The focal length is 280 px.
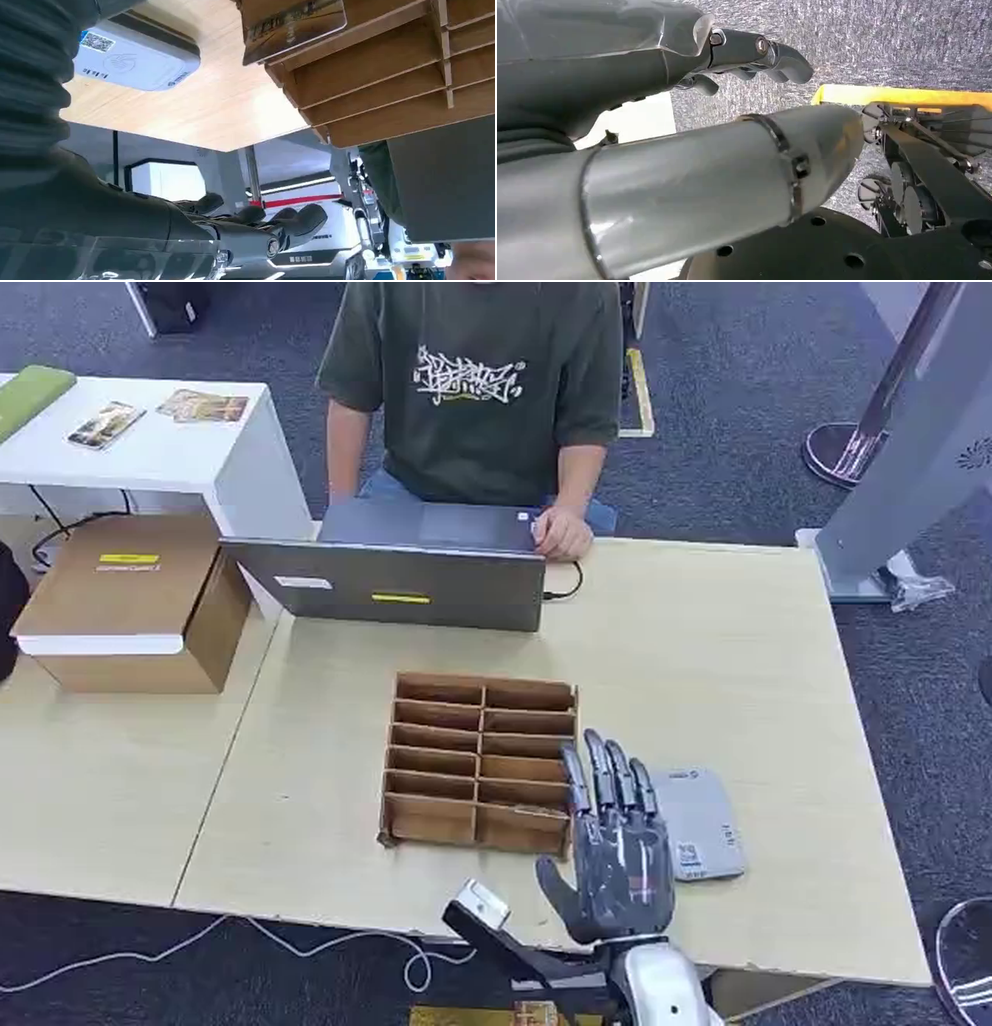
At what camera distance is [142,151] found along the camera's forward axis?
328.0cm

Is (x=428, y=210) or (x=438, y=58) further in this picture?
(x=428, y=210)

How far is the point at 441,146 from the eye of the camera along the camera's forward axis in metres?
0.282

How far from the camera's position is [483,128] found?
0.861ft

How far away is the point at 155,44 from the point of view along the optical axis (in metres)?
0.257

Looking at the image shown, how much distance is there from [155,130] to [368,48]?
43.5 centimetres

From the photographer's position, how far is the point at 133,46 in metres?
0.249

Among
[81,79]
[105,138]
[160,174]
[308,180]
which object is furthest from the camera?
[308,180]

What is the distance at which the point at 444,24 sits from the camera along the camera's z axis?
153 mm

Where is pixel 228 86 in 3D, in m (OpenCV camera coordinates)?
(-0.028, -0.077, 0.409)

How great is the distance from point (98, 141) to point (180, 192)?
1429 mm

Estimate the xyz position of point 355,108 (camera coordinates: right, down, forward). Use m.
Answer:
(0.087, -0.026, 0.221)

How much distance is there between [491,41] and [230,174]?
146.5cm

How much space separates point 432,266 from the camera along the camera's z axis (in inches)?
67.40

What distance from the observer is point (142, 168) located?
365.8 centimetres

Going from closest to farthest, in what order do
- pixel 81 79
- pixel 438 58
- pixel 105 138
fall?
pixel 438 58
pixel 81 79
pixel 105 138

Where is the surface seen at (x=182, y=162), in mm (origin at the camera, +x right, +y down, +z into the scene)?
(-930, 321, 4026)

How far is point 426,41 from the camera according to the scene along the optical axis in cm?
18.0

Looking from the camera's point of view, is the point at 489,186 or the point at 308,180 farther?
the point at 308,180

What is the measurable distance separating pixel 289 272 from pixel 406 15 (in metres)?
8.274

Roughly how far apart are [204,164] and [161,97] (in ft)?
4.028

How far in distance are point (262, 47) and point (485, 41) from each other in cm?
13.6

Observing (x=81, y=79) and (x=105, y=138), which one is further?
(x=105, y=138)
